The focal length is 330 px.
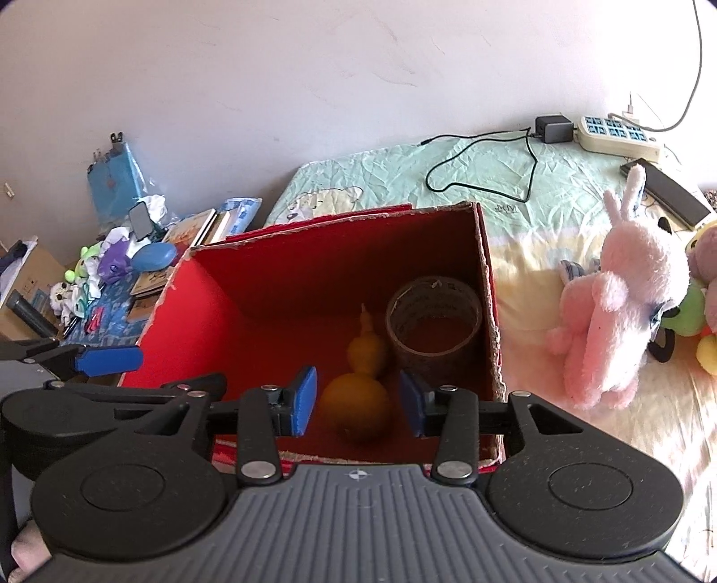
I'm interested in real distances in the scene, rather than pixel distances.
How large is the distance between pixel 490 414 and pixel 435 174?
0.49m

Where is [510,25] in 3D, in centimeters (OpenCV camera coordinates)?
(25.8, -45.2, 39.1)

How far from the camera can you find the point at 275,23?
0.45 meters

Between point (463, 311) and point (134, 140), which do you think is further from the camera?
point (134, 140)

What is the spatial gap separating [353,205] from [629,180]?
0.41 m

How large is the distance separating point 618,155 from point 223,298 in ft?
2.15

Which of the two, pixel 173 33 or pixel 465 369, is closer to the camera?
pixel 465 369

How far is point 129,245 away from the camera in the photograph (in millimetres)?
676

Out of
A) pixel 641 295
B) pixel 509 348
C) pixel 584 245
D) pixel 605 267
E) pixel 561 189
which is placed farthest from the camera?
pixel 561 189

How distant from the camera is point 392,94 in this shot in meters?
0.54

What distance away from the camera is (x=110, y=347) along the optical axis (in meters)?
0.17

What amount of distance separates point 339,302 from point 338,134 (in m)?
0.42

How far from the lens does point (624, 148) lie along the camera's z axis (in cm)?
39.4

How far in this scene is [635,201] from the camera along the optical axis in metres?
0.18

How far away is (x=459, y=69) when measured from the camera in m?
0.48

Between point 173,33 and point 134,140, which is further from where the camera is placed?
point 134,140

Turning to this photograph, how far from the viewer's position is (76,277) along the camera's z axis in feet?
2.44

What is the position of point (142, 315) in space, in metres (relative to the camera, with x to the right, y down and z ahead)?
(-0.407, 0.047, 0.530)

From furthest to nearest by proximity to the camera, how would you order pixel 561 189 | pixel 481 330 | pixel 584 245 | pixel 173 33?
1. pixel 173 33
2. pixel 561 189
3. pixel 584 245
4. pixel 481 330

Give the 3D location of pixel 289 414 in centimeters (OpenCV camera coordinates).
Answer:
(-2.0, 3.6, 9.0)

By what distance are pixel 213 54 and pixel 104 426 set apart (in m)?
0.70

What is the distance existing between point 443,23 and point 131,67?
68.5 cm

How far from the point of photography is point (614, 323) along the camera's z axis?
6.61 inches
